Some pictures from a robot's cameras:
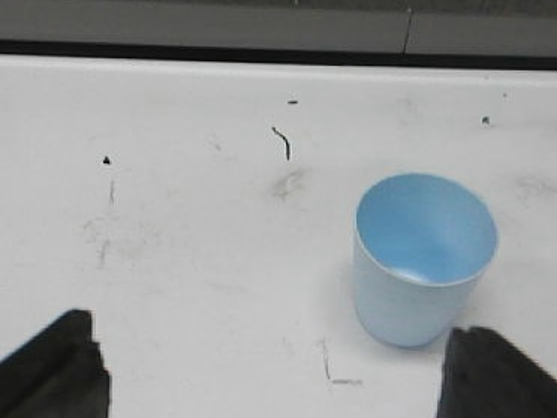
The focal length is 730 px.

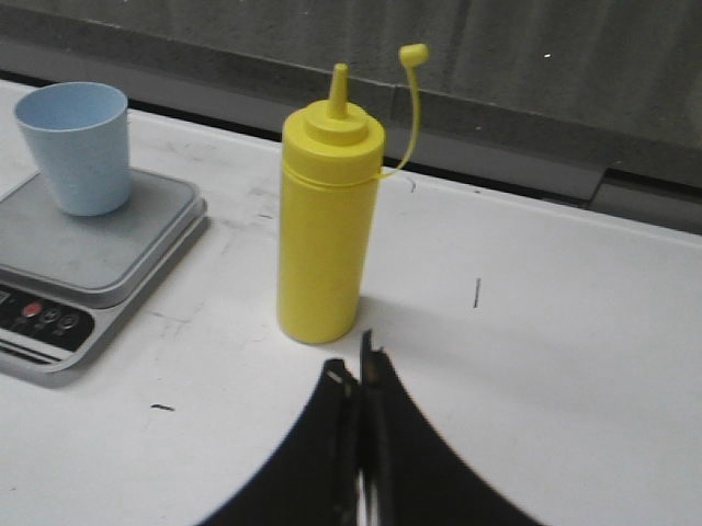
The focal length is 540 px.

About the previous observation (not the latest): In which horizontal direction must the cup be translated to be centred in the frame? left
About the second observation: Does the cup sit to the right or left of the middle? left
